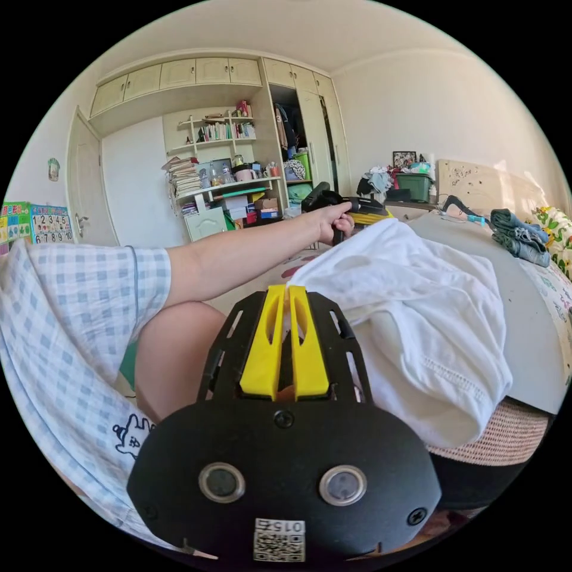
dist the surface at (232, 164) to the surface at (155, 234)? ~150.9 cm.
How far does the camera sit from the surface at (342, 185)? ~249.3 cm.
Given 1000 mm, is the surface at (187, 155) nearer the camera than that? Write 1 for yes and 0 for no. 0
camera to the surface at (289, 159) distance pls ~205.3 cm.
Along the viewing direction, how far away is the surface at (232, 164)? ~199.9 cm.
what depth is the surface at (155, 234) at ~195.6 cm.
